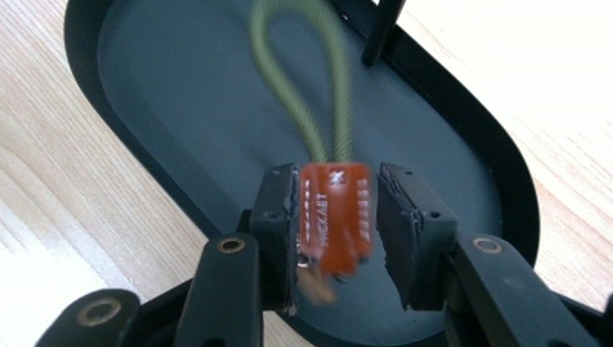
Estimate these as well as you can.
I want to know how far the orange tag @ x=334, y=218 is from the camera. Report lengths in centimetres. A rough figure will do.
10 cm
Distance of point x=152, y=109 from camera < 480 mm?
Yes
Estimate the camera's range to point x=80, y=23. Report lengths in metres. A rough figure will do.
0.19 m
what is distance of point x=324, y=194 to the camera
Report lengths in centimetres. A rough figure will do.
10 cm
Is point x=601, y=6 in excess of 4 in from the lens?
Yes
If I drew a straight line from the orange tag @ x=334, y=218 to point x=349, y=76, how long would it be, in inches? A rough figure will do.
5 in
